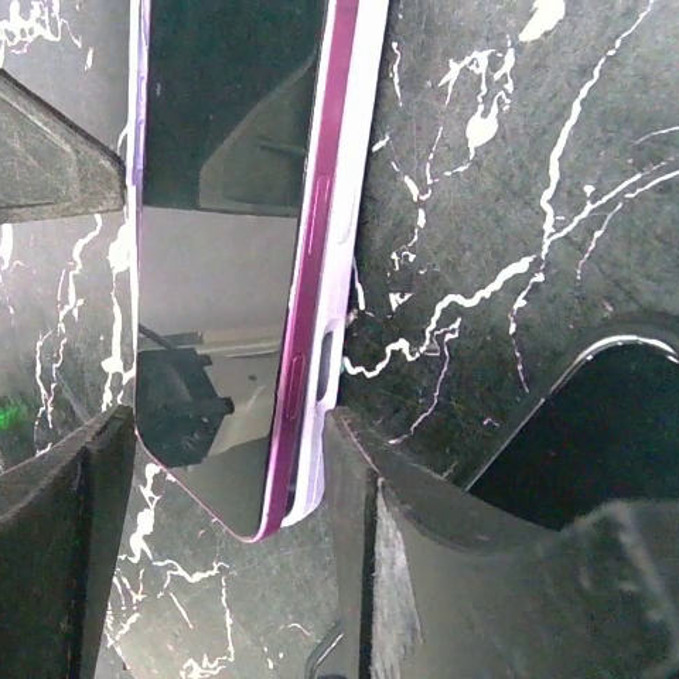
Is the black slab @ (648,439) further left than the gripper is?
no

